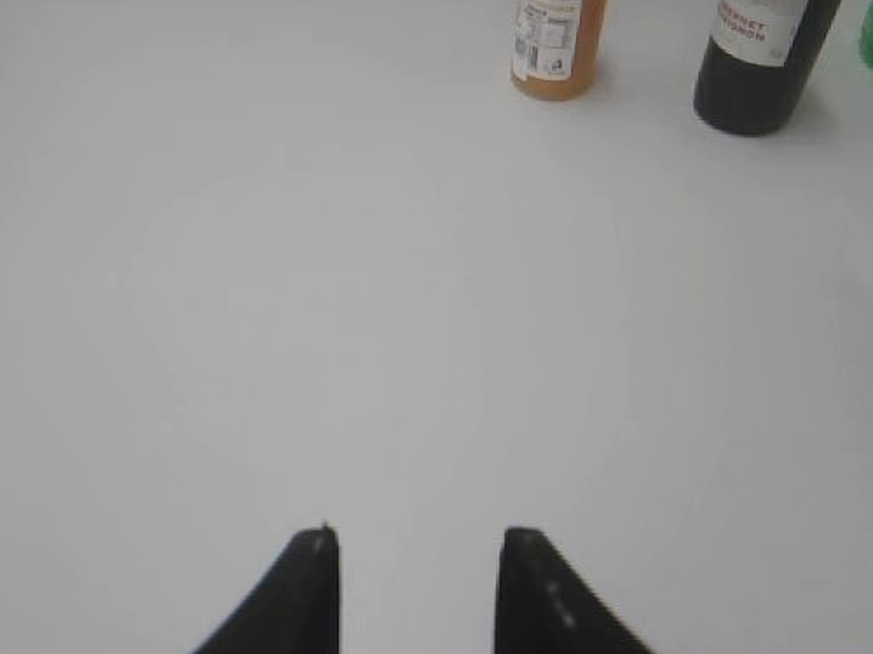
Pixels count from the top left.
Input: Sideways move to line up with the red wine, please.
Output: right 0.189 m
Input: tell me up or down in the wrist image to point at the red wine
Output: up
